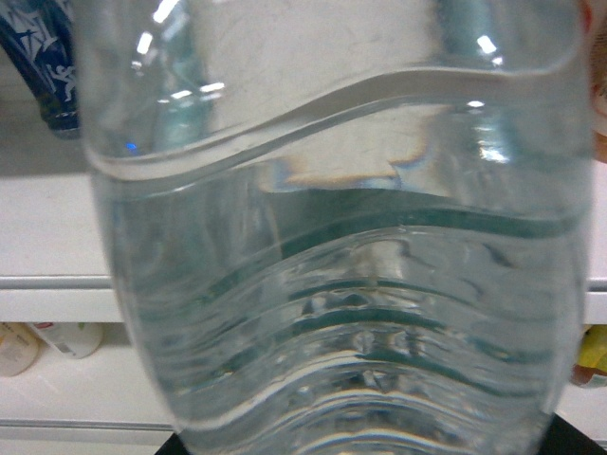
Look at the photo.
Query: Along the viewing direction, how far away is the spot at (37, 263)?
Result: Approx. 300 millimeters.
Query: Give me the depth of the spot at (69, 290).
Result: Approx. 280 millimeters.
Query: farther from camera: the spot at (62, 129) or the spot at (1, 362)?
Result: The spot at (1, 362).
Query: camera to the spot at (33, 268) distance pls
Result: Approx. 297 millimeters.
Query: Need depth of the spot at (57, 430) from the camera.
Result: Approx. 507 millimeters.
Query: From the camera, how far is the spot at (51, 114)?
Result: Approx. 424 millimeters.
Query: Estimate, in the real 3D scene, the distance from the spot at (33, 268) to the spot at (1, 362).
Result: Approx. 350 millimeters.
